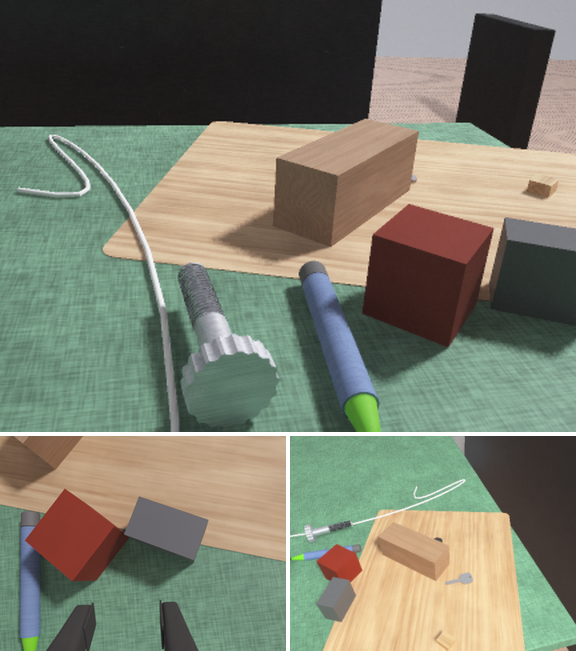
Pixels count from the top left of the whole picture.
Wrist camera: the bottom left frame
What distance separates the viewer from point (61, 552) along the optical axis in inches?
7.59

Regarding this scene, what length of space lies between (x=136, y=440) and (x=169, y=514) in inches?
3.89

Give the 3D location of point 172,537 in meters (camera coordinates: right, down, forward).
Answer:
(0.021, -0.004, 0.184)

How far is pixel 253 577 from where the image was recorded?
0.21 meters

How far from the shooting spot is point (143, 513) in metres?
0.19

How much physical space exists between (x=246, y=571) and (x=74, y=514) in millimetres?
143

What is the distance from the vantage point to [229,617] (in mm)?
212

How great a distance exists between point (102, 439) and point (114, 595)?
14.5cm

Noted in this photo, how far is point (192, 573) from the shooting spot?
0.22 metres

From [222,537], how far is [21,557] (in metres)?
0.17

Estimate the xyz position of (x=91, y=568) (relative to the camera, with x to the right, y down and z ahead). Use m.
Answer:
(-0.039, 0.019, 0.204)

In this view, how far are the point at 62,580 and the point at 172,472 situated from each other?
138 millimetres

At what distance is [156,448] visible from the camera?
0.24 meters

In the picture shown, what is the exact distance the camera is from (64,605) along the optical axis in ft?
0.78

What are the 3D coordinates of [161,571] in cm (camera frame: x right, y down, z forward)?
(1.6, 2.4, 22.7)

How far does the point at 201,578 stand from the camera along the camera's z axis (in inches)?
8.67

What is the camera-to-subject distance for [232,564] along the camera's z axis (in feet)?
0.71
